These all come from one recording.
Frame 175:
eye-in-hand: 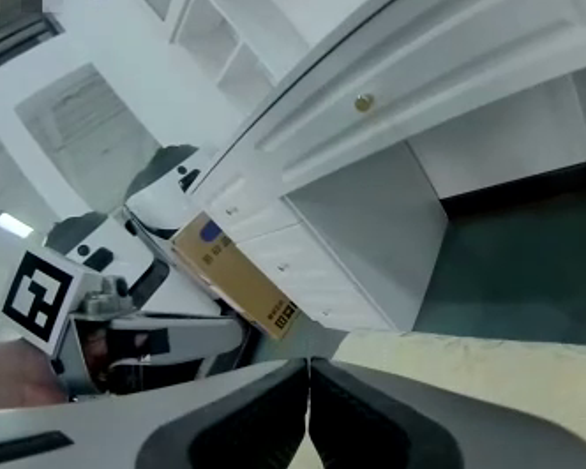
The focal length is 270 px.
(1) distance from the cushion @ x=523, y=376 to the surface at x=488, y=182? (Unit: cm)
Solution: about 87.7 cm
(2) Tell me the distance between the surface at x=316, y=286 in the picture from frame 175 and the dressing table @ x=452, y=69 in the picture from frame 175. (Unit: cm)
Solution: about 64.6 cm
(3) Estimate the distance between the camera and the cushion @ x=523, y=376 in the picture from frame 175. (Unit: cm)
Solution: about 16.4 cm
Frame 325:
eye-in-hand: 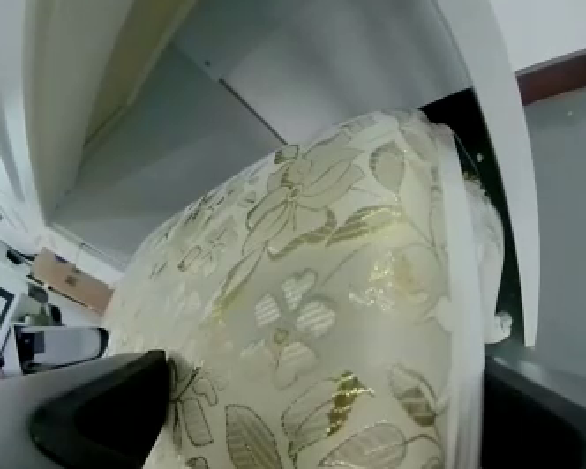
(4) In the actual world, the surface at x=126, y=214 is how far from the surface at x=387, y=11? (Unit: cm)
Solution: about 82.2 cm
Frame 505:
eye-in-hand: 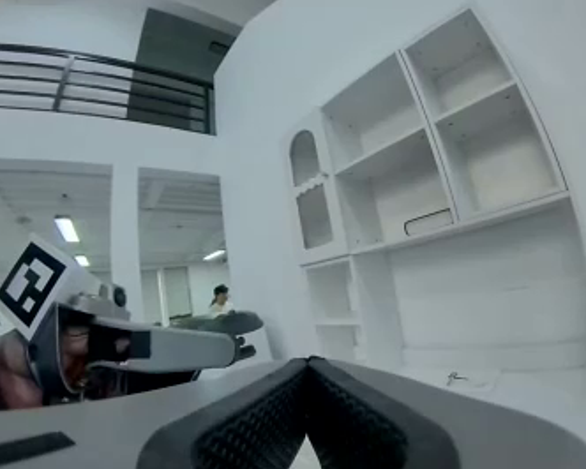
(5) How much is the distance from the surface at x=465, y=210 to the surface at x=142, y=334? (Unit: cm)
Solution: about 77.3 cm
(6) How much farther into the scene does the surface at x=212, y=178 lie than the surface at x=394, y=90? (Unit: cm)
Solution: about 145.5 cm
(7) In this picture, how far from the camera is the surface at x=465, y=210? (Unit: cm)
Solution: about 65.7 cm
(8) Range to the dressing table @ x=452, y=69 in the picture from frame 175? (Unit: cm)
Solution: about 21.4 cm
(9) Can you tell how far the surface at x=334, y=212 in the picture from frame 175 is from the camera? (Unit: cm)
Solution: about 63.7 cm
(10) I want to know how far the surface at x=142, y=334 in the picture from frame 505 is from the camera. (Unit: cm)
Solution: about 16.2 cm
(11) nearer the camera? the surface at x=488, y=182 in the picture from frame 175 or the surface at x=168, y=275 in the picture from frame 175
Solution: the surface at x=488, y=182 in the picture from frame 175
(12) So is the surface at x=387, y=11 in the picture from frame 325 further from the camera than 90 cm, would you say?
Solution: no
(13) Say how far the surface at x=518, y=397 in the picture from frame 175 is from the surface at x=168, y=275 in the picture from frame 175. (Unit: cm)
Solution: about 127.5 cm
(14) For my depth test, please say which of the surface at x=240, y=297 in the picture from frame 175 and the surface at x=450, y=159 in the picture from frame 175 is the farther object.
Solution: the surface at x=240, y=297 in the picture from frame 175
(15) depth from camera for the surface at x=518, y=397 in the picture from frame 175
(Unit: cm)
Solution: about 15.4 cm
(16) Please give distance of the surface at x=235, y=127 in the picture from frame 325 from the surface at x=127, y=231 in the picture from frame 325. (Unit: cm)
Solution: about 45.9 cm
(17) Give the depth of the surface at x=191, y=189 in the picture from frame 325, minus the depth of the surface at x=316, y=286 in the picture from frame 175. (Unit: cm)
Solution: -17.2 cm
